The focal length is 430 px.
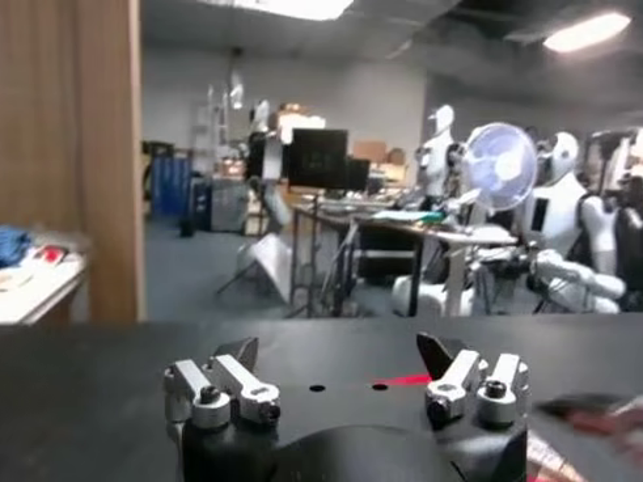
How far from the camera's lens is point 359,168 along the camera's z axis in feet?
14.062

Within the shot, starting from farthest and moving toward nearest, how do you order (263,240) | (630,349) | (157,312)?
(263,240) > (157,312) > (630,349)

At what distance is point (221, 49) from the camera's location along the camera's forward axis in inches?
292.61

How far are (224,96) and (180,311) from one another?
5.521 meters

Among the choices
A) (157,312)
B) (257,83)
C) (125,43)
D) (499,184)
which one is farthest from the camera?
(257,83)

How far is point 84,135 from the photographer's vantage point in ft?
4.094

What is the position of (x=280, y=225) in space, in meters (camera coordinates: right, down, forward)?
(-0.385, -0.141, 4.075)

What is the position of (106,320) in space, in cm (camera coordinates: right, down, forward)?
(-55.7, 20.5, 111.0)

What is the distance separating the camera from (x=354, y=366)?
530mm

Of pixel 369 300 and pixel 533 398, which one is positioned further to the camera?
pixel 369 300

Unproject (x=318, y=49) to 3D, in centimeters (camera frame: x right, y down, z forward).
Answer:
(-4.9, -329.8, 740.7)

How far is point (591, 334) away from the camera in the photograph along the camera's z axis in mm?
691

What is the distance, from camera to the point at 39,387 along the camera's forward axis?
43.5 cm

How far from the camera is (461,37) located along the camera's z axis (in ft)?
23.287

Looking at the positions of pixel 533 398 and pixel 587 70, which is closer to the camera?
pixel 533 398

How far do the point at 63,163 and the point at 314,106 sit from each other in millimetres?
6656

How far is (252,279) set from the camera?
12.827 ft

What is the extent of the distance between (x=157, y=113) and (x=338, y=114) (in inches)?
124.78

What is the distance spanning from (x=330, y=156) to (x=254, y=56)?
19.609ft

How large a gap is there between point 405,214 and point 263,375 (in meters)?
1.811

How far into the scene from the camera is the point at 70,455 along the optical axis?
338 mm

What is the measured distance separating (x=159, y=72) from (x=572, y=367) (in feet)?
26.716

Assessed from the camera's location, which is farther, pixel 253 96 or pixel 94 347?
pixel 253 96
